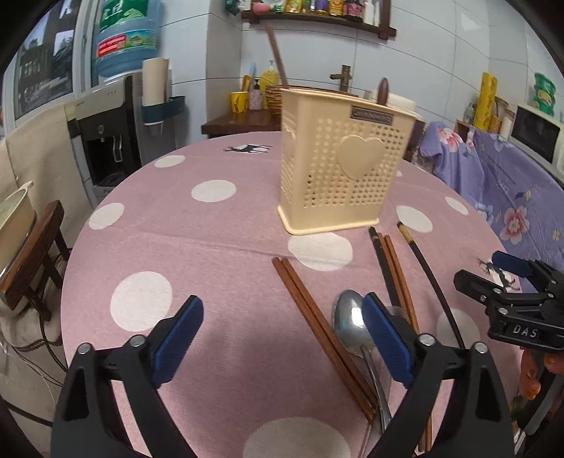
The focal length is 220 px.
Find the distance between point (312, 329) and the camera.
The depth of point (312, 329) is 161mm.

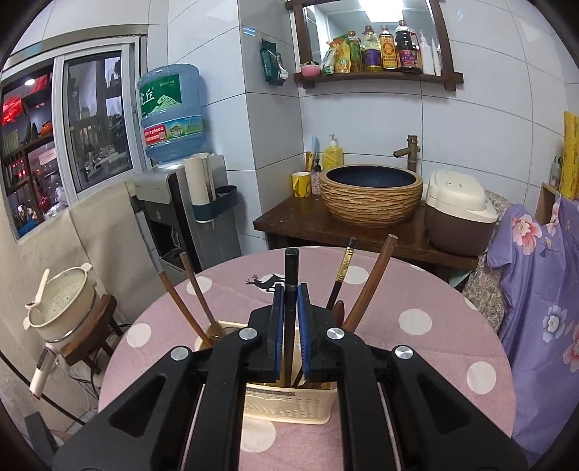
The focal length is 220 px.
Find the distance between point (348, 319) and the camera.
The depth of point (348, 319) is 170mm.

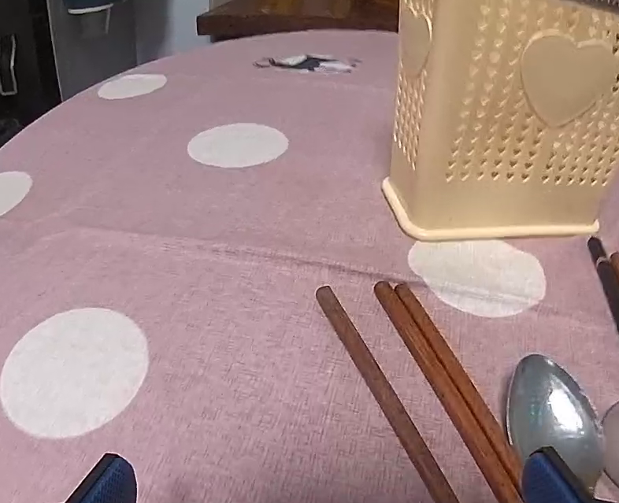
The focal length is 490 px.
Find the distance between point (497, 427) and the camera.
The depth of point (497, 427) is 156mm.

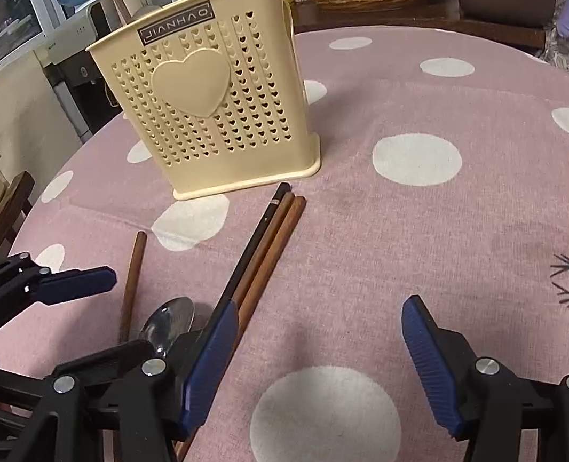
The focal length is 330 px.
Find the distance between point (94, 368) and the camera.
The depth of point (94, 368) is 121mm.

